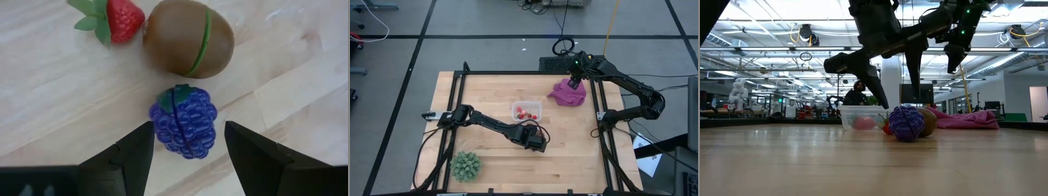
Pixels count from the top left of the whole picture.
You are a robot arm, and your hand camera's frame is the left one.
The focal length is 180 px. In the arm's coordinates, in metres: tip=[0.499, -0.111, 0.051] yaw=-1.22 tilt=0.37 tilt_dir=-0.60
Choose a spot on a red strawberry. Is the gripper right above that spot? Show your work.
Red strawberry: pixel (122, 20)
Going straight down, the gripper lands at: (188, 127)
Offset right in the image ≈ -0.039 m
Offset up in the image ≈ 0.069 m
Image right, in the arm's axes = (cos(yaw), sin(yaw)) = (cos(-1.22), sin(-1.22)) = (0.344, -0.939)
Image up, in the arm's axes = (-sin(yaw), cos(yaw)) = (0.939, 0.344)
Move = offset right × image right + offset up × image up = -0.039 × (0.344, -0.939) + 0.069 × (0.939, 0.344) = (0.051, 0.060) m
Goal = tip + move = (0.499, -0.111) + (0.051, 0.060) = (0.550, -0.051) m
Distance to move = √(0.051² + 0.060²) = 0.079 m
Lined up (within 0.02 m)? 0.079 ≥ 0.02, so no
